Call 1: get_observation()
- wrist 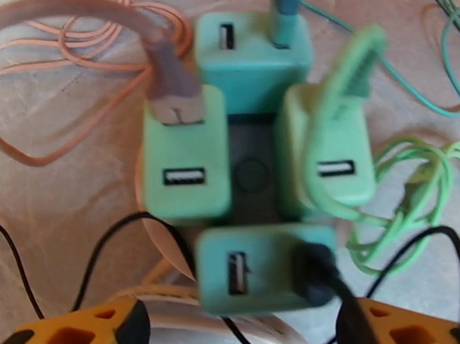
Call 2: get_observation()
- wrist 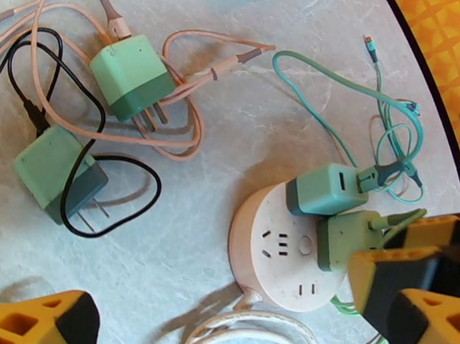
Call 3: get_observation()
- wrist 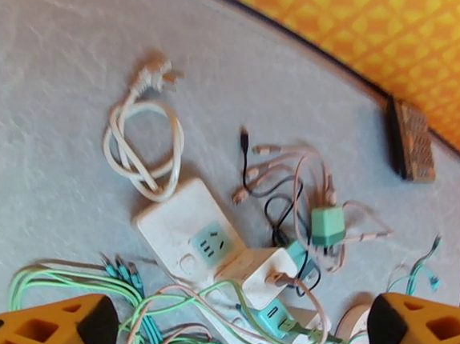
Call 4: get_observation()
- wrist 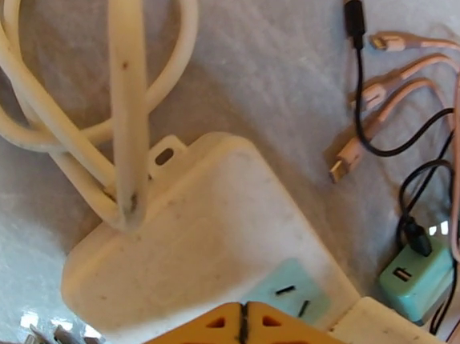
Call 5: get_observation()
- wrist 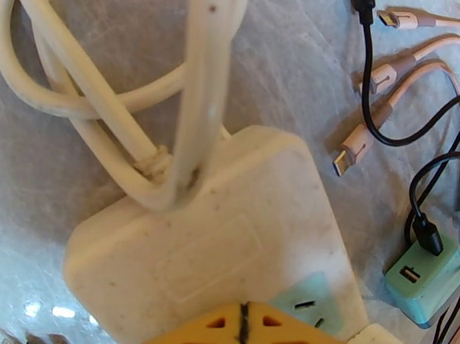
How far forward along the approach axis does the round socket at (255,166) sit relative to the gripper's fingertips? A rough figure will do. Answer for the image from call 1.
4 centimetres
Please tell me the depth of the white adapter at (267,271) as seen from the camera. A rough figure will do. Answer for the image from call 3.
27 centimetres
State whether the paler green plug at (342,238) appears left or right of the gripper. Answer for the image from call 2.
right
